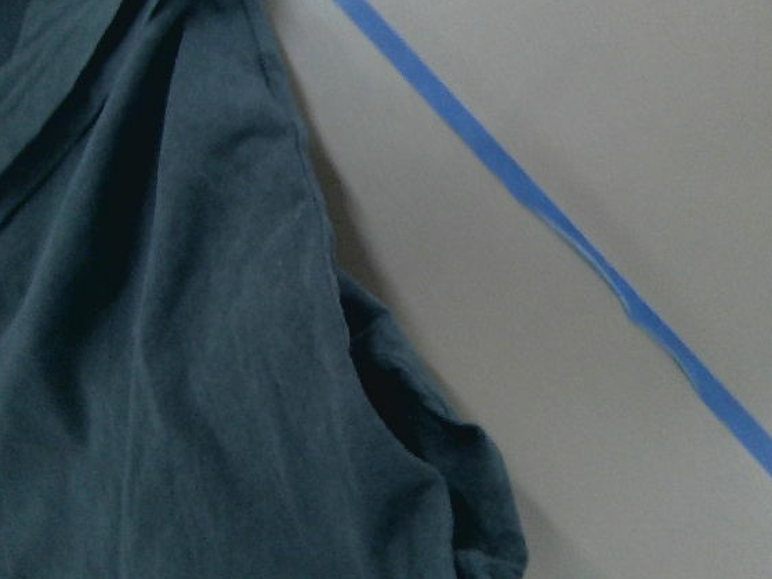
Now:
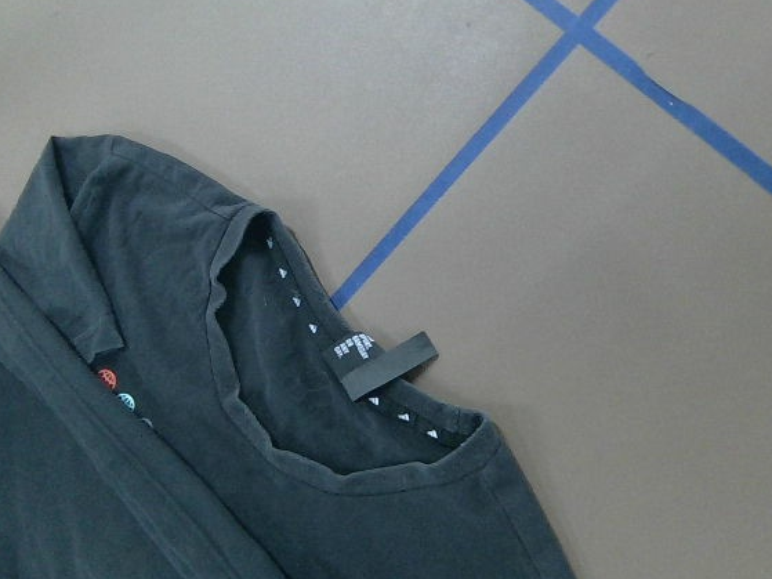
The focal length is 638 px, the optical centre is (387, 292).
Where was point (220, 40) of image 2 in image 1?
out of view
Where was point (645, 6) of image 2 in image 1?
out of view
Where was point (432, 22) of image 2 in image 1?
out of view
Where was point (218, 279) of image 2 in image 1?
out of view
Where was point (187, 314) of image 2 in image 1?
out of view
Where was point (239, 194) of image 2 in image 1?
out of view
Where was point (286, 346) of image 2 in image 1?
out of view
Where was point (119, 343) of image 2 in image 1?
out of view
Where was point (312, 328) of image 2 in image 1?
out of view
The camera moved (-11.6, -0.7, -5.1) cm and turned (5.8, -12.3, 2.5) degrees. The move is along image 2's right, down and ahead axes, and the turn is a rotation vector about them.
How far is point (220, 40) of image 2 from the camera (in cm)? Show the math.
Match in image 1: out of view, so can't triangulate
Depth ≈ 42.5 cm
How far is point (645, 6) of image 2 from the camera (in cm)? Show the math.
Match in image 1: out of view, so can't triangulate
Depth ≈ 33.0 cm
